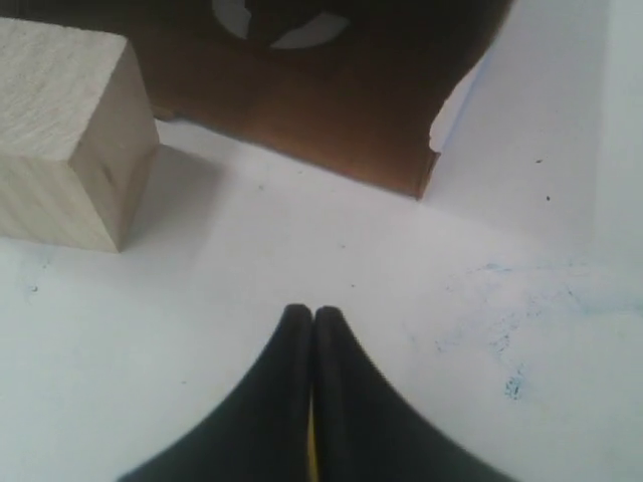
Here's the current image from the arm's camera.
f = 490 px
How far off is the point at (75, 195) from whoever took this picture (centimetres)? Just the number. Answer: 18.2
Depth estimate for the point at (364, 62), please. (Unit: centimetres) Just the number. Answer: 27.9
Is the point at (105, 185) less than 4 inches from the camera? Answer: no
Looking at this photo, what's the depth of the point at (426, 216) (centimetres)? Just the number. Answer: 23.7
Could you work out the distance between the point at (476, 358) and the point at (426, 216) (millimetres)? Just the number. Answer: 69
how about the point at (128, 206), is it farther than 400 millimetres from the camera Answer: no
